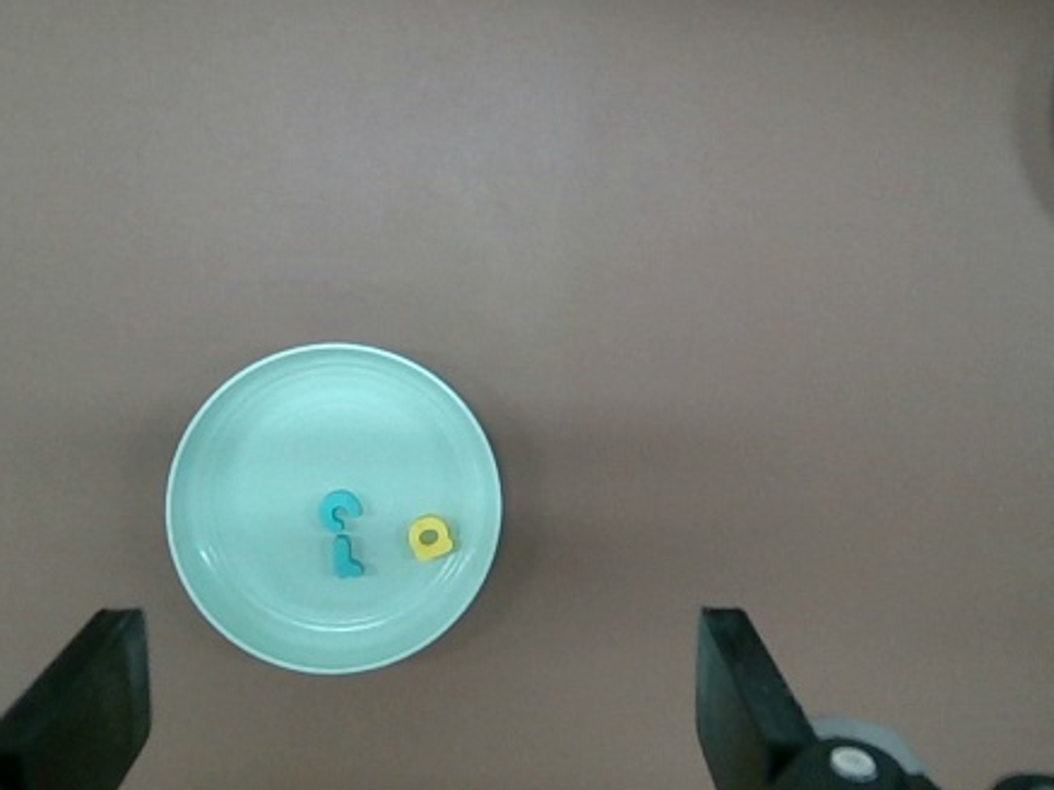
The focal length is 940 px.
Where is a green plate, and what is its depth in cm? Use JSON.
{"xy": [314, 422], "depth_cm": 57.4}
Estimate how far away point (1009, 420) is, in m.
0.600
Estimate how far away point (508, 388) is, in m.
0.584
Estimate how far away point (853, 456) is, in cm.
59.5
